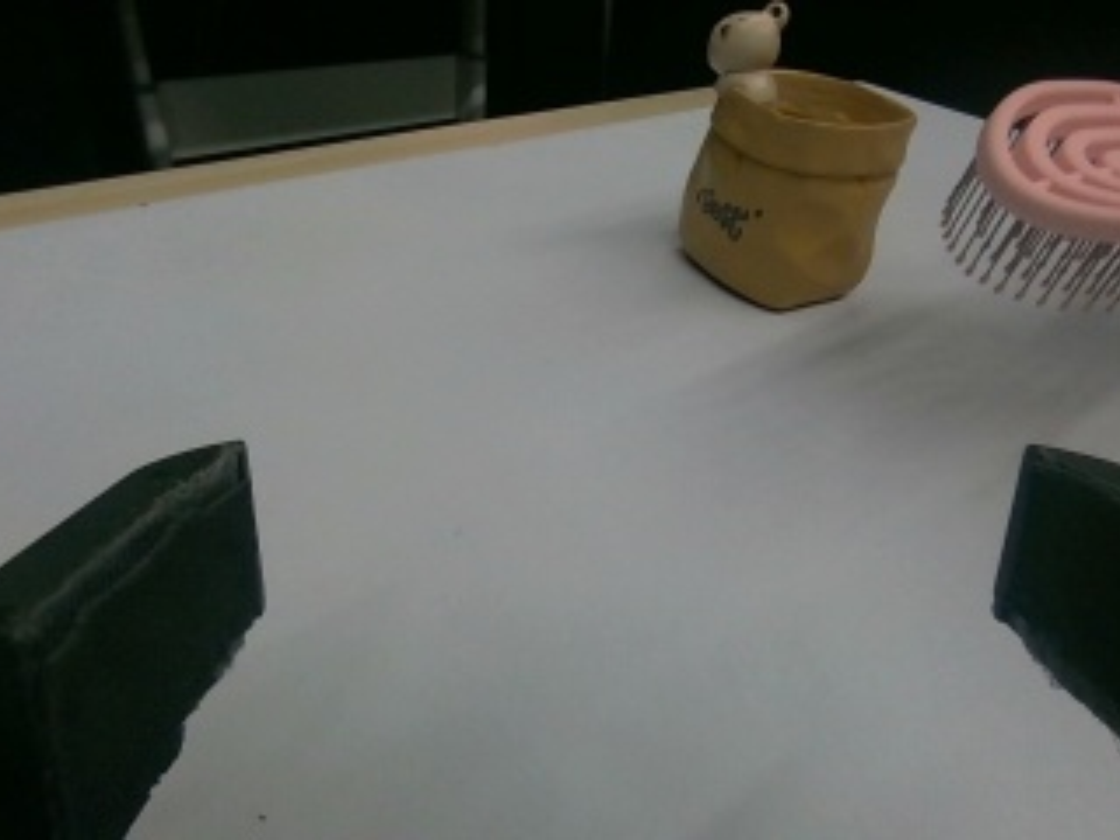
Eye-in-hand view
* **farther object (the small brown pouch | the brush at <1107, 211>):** small brown pouch
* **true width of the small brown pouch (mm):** 74
